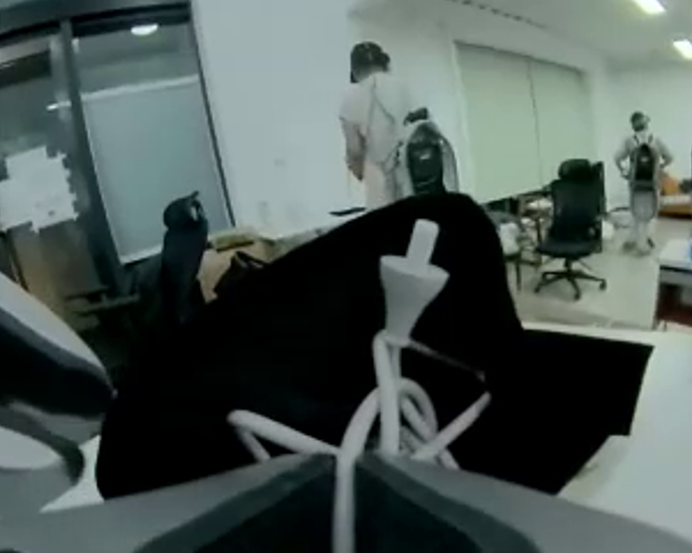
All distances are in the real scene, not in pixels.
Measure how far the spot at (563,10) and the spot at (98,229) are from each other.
About 16.2 feet
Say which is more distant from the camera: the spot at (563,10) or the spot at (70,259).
The spot at (563,10)
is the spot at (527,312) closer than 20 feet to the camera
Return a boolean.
True
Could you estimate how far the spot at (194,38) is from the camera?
About 7.3 feet
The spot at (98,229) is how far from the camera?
About 6.9 feet
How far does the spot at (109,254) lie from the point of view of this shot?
About 7.1 feet
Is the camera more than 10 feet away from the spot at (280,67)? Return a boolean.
False
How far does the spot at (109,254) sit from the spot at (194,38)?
About 5.7 feet
